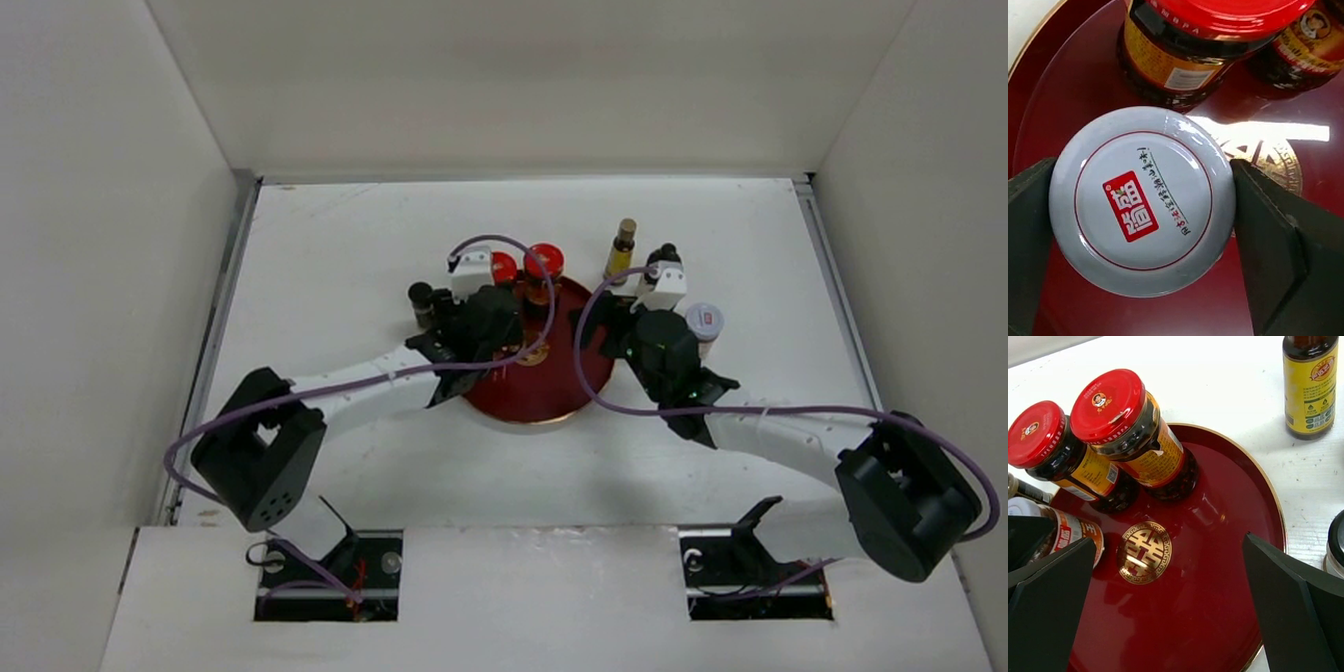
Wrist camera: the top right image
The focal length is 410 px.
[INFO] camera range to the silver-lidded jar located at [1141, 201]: 12.6 cm.
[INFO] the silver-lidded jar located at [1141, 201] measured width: 5.8 cm.
